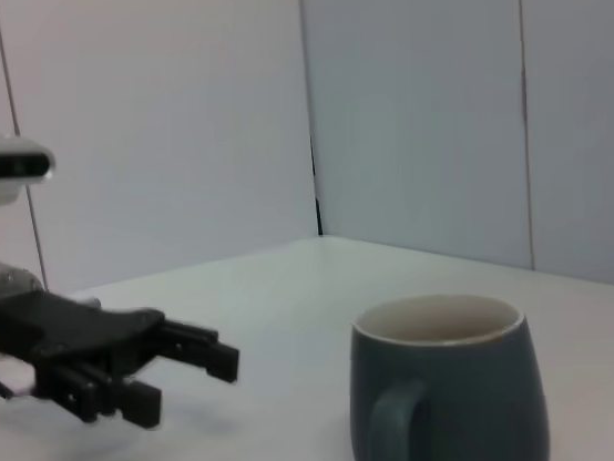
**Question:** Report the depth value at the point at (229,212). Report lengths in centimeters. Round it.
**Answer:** approx. 98 cm

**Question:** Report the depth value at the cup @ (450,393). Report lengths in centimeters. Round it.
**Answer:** approx. 29 cm

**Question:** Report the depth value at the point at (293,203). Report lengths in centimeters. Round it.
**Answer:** approx. 105 cm

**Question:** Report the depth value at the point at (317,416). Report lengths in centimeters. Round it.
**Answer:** approx. 43 cm

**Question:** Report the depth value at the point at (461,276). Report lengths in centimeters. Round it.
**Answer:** approx. 74 cm

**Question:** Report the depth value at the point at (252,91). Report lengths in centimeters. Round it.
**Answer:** approx. 98 cm

